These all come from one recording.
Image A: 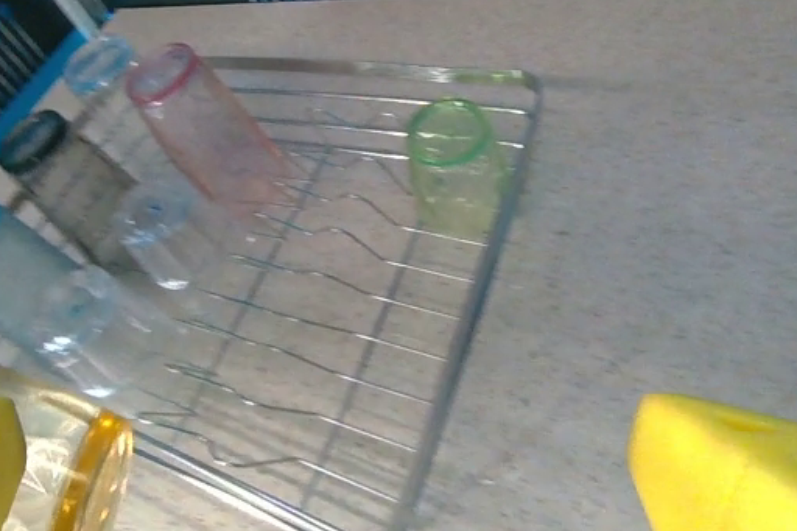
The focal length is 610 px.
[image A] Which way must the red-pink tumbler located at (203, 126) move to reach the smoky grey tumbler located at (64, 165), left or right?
left
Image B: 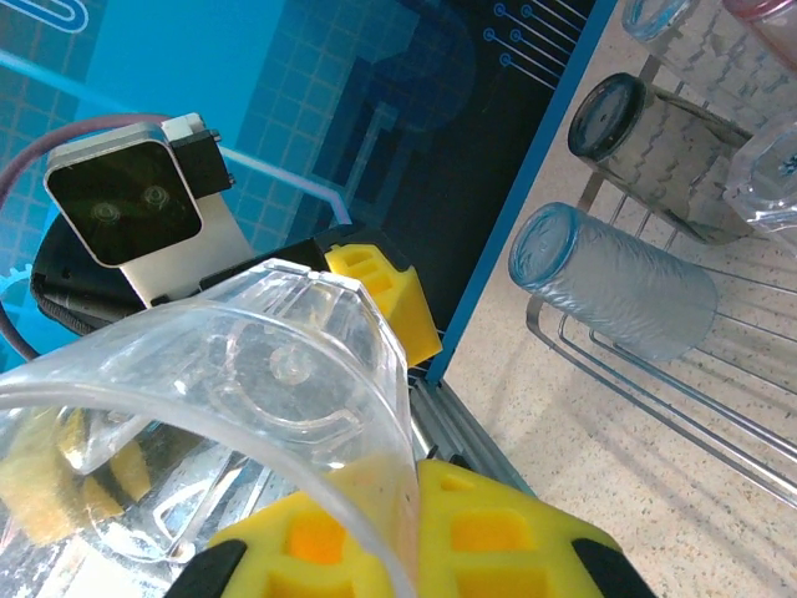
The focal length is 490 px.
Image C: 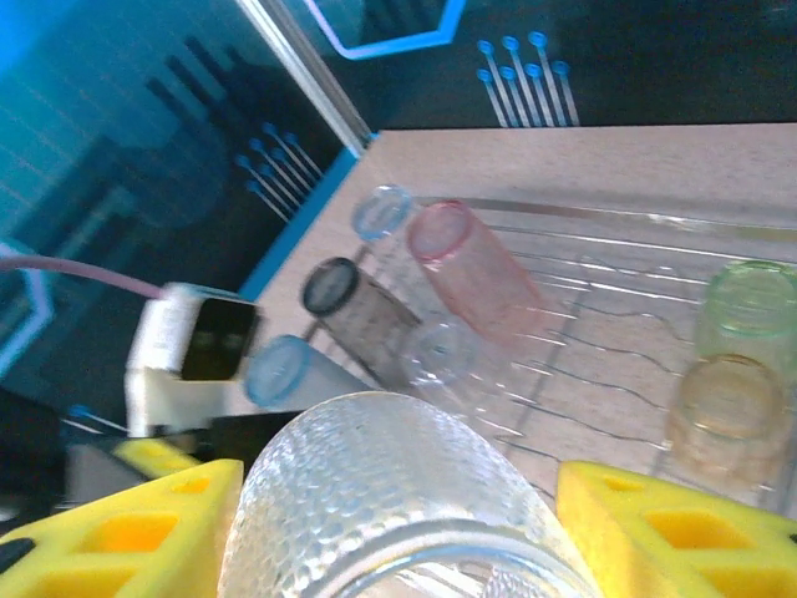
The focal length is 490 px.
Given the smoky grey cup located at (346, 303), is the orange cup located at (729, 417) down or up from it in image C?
down
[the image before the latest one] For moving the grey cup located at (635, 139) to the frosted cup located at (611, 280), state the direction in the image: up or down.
down
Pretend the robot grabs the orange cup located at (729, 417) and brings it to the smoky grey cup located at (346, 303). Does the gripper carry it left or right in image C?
left
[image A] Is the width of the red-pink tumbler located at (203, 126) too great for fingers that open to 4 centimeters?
Yes.
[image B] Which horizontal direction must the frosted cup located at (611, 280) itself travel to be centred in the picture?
left
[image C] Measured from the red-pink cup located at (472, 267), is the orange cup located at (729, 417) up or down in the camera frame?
down
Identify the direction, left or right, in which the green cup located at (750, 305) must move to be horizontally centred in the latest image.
left
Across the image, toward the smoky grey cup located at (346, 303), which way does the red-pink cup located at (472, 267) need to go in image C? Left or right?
left
